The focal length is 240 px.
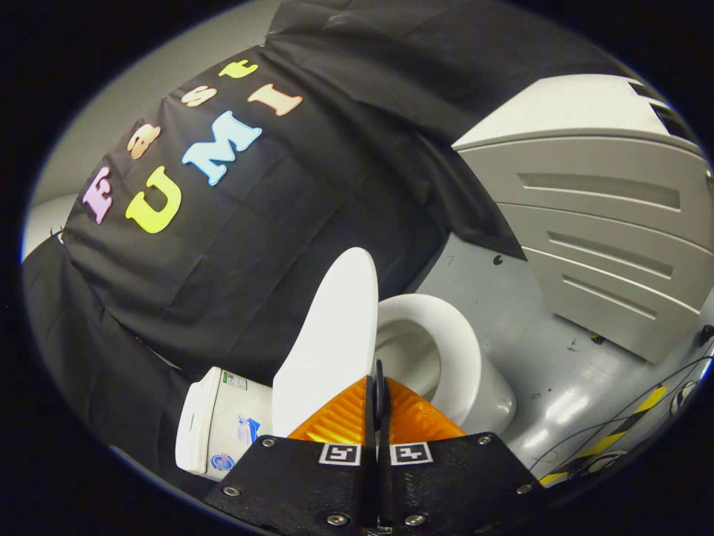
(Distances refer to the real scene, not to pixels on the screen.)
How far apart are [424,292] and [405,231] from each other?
1.122 feet

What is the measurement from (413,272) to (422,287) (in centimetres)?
12.1

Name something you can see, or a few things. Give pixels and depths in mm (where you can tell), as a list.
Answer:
- yellow-and-black striped strip (606, 442)
- black cloth wall (233, 246): 961 mm

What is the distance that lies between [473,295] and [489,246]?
10.95 inches

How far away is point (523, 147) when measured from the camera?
0.178 m

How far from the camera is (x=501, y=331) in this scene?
0.617 m

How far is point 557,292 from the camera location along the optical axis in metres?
0.368

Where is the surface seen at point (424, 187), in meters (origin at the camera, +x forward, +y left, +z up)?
(1.093, -0.317, 0.453)

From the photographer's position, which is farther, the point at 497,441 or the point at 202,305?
the point at 202,305

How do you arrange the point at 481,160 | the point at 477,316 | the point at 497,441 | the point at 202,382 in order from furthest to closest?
the point at 477,316 > the point at 202,382 > the point at 481,160 > the point at 497,441

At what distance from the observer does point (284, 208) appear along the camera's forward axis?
3.236 feet

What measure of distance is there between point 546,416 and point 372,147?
4.349ft

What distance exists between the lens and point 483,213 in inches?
36.33

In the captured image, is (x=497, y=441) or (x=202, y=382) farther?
(x=202, y=382)

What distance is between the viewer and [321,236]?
1.031 meters

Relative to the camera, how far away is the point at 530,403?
0.388 m

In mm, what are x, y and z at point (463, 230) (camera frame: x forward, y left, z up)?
(1062, -499, 209)

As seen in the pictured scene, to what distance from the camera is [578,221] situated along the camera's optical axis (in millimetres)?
194
